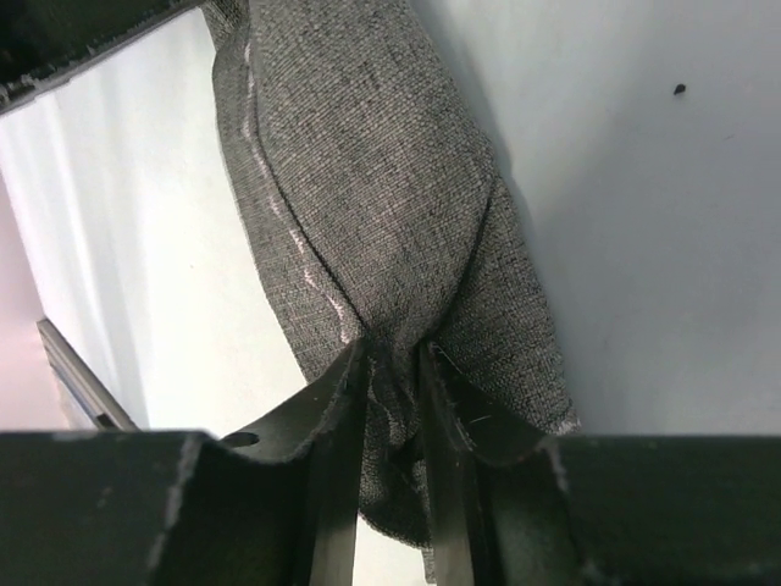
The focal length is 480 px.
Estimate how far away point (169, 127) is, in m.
0.260
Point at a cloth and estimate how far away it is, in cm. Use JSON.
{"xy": [378, 213], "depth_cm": 13.9}
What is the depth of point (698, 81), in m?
0.110
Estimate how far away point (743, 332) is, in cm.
12.0
